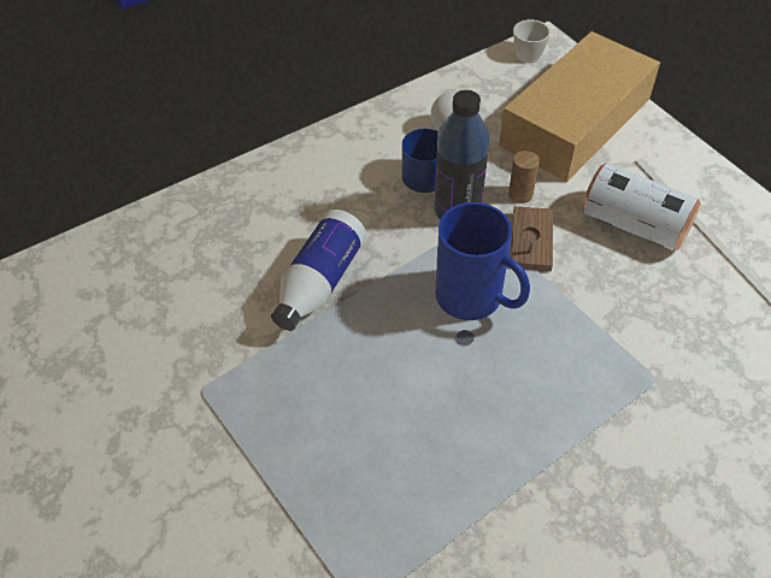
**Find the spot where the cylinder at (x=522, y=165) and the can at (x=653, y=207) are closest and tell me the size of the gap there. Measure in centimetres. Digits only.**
6.4

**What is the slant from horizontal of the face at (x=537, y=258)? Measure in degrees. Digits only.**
2

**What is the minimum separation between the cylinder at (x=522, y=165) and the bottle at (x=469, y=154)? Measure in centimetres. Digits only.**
3.8

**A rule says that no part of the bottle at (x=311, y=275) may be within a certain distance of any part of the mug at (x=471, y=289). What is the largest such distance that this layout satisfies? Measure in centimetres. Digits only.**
9.6

